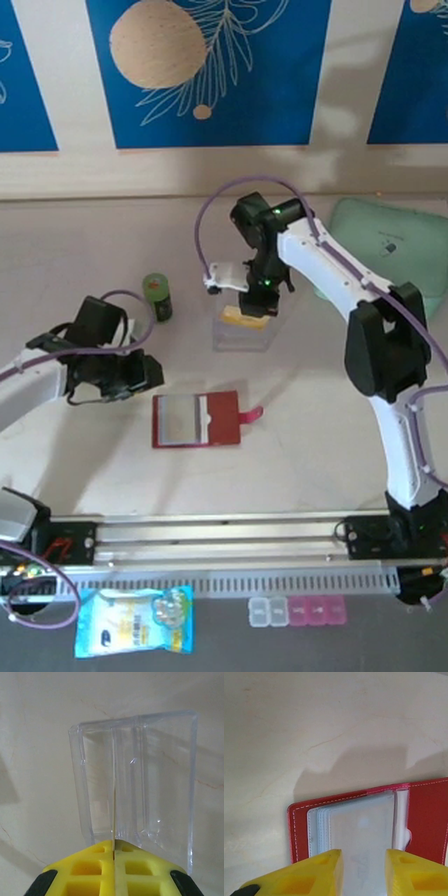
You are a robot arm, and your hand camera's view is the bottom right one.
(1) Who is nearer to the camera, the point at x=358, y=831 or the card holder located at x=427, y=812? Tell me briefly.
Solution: The point at x=358, y=831, it seems.
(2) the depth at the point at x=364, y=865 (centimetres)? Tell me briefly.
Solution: Approximately 17.1 cm.
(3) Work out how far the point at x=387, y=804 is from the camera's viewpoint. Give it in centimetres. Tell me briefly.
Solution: Looks like 16.6 cm.
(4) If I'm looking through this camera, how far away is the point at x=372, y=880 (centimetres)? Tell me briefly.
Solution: 17.9 cm.
